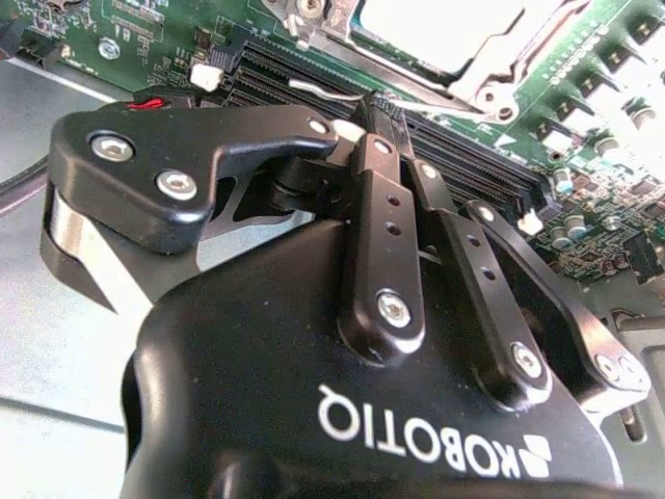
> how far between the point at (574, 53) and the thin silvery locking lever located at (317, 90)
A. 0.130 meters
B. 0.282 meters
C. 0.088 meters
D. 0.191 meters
C. 0.088 meters
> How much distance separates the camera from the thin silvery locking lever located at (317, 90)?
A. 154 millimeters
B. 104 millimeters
A. 154 millimeters
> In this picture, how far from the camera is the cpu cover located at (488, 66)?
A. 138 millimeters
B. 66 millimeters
A. 138 millimeters
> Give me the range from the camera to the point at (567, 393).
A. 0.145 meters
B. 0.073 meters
B. 0.073 meters
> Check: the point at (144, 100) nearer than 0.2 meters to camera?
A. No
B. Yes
B. Yes
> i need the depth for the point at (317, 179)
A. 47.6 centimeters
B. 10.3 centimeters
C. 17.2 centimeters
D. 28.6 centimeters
B. 10.3 centimeters
